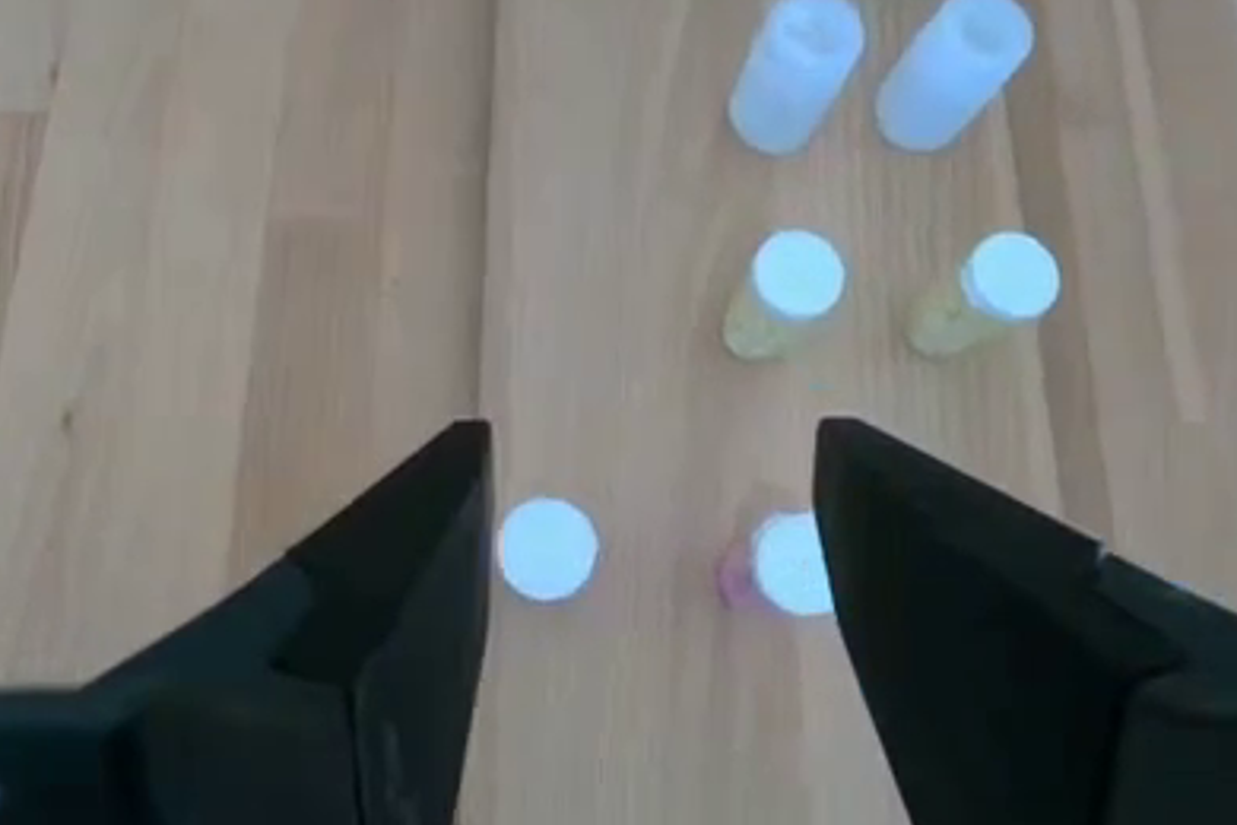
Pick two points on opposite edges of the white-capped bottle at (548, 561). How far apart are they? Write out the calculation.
True size ~ 2.6 cm
Edges: (548, 499), (548, 601)
Apparent size = 601 - 499 = 102 px
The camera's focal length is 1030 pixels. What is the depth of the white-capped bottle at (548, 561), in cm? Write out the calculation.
Distance = focal length * true size / apparent size = 1030 * 2.6 / 102 = 26.3 cm
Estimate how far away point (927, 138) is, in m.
0.374
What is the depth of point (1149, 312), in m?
0.418
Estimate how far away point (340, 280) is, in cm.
40.2
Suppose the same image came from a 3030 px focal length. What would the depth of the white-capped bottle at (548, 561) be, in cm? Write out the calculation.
Distance = focal length * true size / apparent size = 3030 * 2.6 / 102 = 77.2 cm
